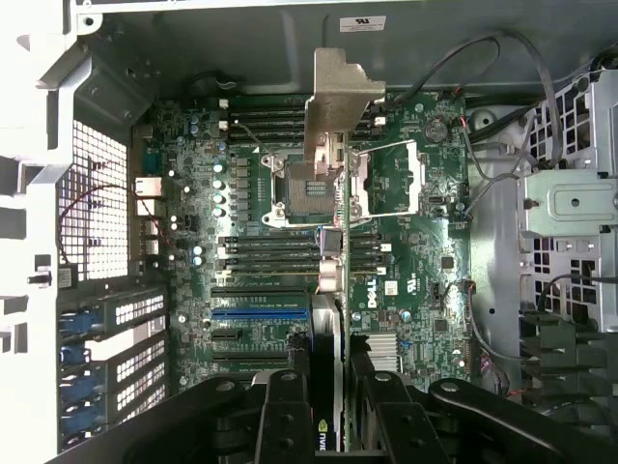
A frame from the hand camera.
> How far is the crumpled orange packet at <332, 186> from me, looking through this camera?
I'd need a view that shows the crumpled orange packet, and this one doesn't.
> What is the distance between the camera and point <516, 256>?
0.364 meters
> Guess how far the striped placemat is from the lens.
There isn't a striped placemat in this view.
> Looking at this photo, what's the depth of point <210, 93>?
0.356 meters
